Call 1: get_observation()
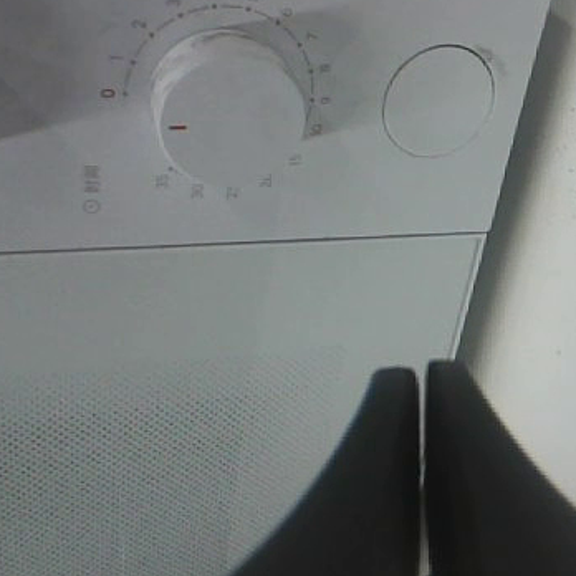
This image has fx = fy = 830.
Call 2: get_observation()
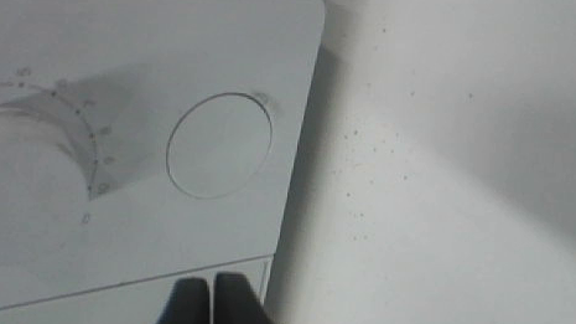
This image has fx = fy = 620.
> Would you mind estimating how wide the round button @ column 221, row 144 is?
Around 3.4 cm, I'd say.
